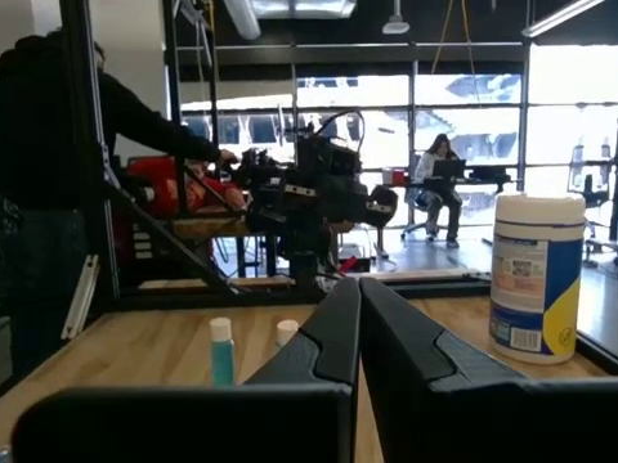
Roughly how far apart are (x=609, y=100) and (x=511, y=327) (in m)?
4.92

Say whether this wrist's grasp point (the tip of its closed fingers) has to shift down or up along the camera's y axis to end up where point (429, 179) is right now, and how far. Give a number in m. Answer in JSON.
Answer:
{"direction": "up", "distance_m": 0.550}

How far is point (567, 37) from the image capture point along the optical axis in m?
4.22

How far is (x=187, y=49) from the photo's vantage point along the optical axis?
3.80 meters

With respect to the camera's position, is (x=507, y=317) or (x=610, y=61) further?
(x=610, y=61)

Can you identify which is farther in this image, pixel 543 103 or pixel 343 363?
pixel 543 103

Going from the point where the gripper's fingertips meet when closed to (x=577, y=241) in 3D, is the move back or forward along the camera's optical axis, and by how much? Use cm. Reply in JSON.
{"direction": "forward", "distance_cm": 38.3}

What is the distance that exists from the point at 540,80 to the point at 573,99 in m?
0.40

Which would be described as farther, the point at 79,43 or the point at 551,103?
the point at 551,103

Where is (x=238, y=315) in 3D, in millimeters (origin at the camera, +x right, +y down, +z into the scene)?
(-120, 144, 727)

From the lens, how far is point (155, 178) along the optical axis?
6.164 feet

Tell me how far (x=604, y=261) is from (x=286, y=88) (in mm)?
3529

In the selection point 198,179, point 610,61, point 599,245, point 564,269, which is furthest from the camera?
point 610,61

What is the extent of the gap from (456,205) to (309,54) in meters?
2.26

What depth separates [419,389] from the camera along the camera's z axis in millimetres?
62

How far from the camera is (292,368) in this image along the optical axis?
6.3 centimetres

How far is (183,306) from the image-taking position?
769mm

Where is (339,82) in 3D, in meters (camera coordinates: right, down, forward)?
(0.335, -1.631, 4.587)

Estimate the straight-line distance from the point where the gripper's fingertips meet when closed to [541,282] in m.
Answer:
0.47

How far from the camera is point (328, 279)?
30.93 inches

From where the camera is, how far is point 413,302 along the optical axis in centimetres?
75.6

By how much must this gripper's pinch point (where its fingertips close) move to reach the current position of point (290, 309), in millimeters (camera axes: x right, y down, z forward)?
(-47, 119, 635)

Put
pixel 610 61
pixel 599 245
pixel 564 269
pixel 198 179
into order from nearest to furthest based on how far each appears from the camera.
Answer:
pixel 564 269, pixel 198 179, pixel 599 245, pixel 610 61

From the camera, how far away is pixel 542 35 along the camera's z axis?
4268 mm

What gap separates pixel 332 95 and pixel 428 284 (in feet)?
13.54

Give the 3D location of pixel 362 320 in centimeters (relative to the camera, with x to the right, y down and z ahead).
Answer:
(1.1, 1.9, 8.7)

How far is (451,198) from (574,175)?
1.37 metres
